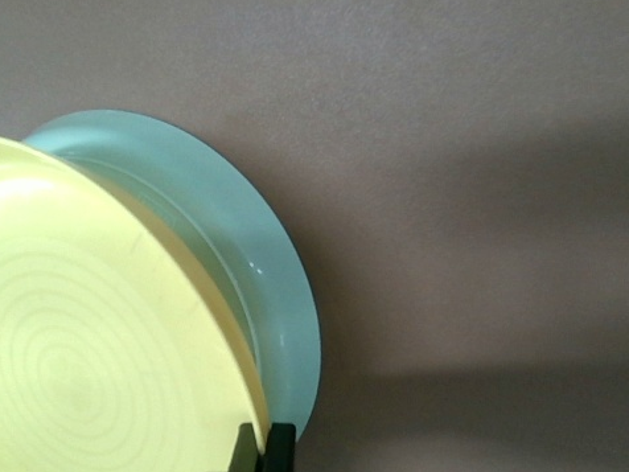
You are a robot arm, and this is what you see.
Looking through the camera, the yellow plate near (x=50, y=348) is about 19.0 cm away.
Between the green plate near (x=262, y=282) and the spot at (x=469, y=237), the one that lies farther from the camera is the green plate near (x=262, y=282).
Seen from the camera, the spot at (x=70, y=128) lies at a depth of 21.4 cm.
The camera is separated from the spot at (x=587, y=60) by 14.3 cm.
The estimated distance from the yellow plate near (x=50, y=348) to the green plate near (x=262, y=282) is 8.4 cm.
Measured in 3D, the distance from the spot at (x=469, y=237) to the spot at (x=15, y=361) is 18.0 cm.
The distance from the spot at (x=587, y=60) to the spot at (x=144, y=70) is 15.1 cm.
